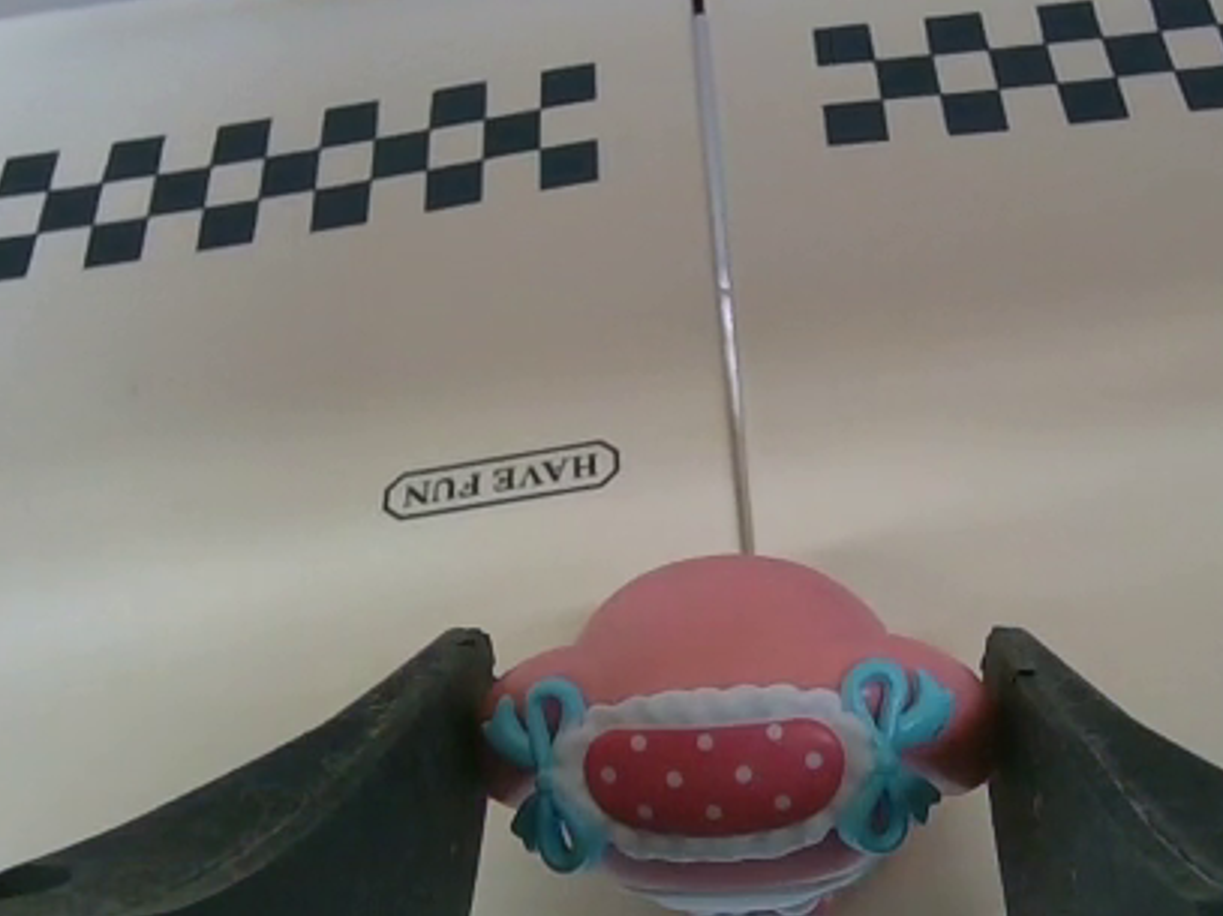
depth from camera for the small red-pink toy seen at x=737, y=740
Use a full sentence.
The camera is separated from the small red-pink toy seen at x=737, y=740 by 117 mm.
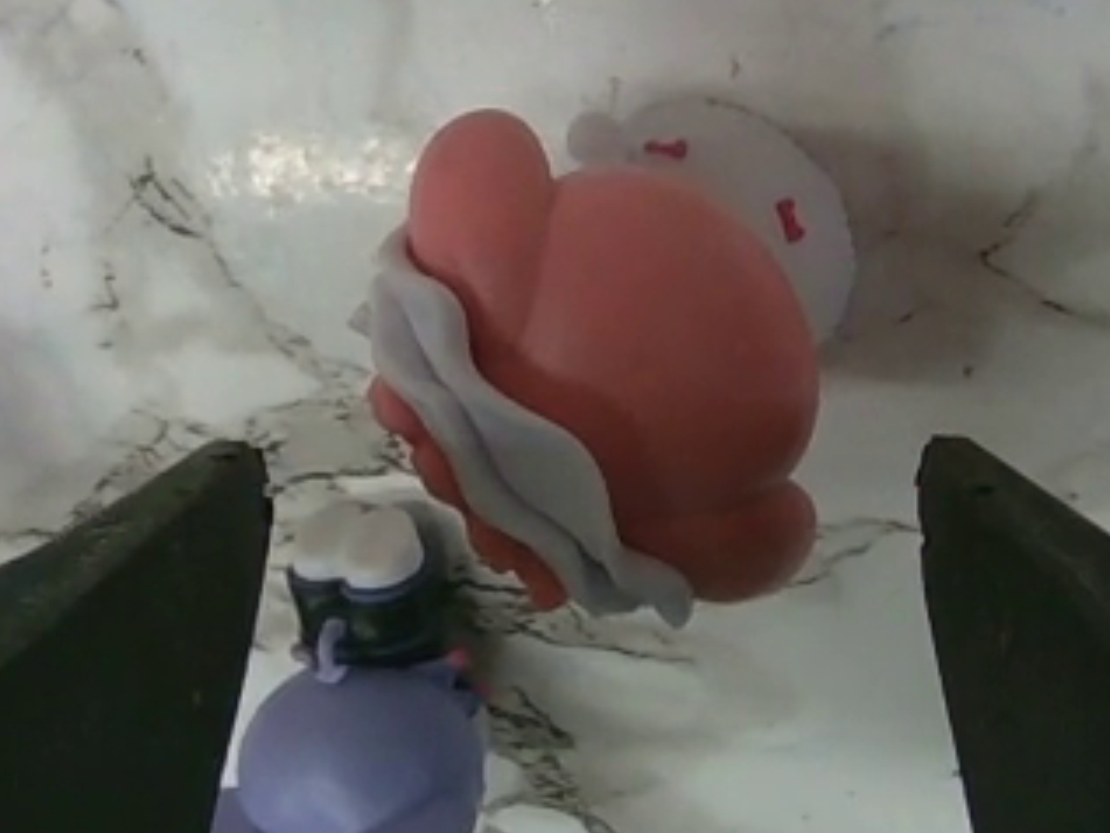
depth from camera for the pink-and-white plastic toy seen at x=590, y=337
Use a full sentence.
The camera is separated from the pink-and-white plastic toy seen at x=590, y=337 by 126 mm.
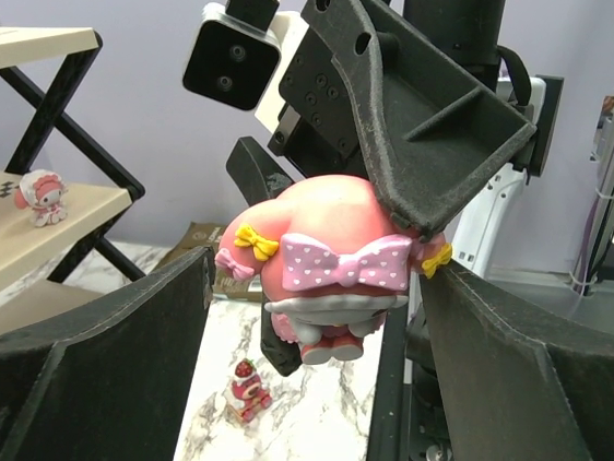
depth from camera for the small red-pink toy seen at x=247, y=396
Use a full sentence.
The camera is separated from the small red-pink toy seen at x=247, y=396 by 518 mm.
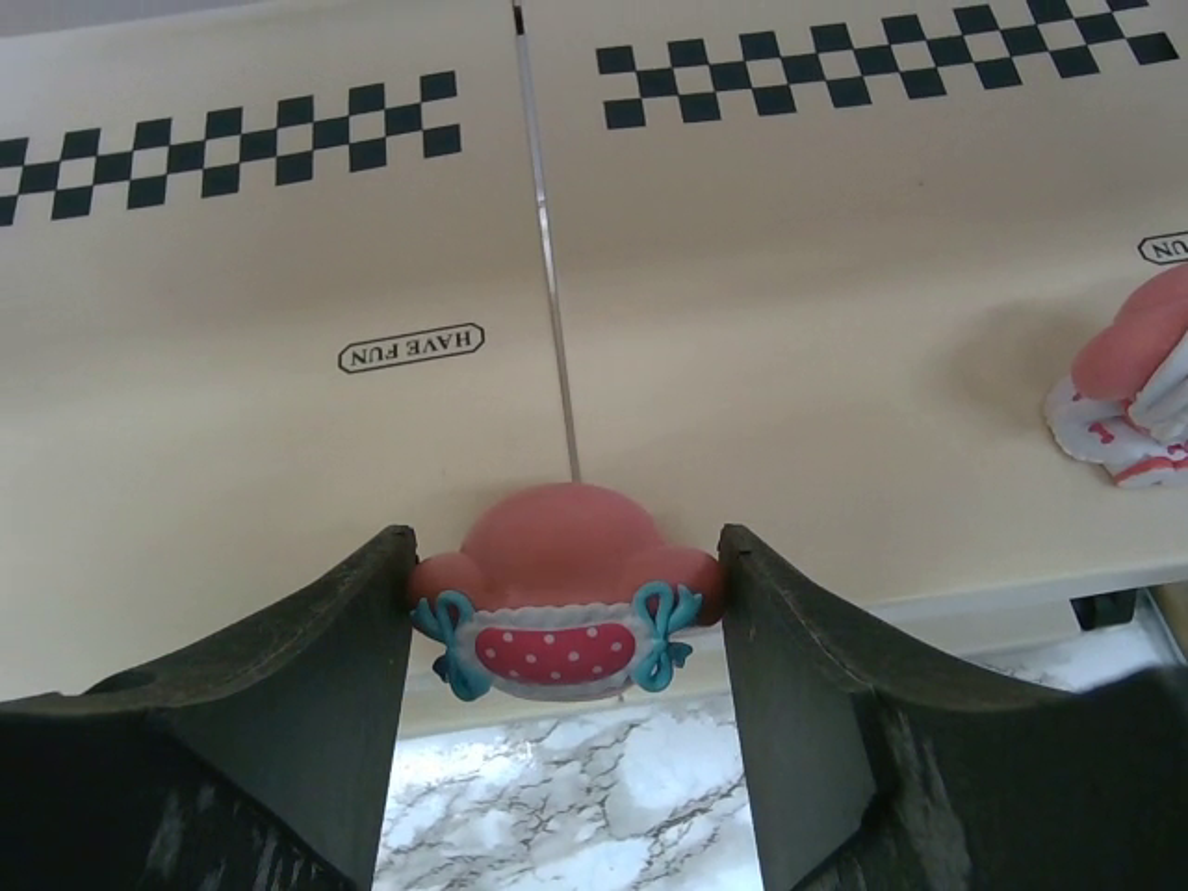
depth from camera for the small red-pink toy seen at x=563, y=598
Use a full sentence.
The camera is separated from the small red-pink toy seen at x=563, y=598 by 128 mm.
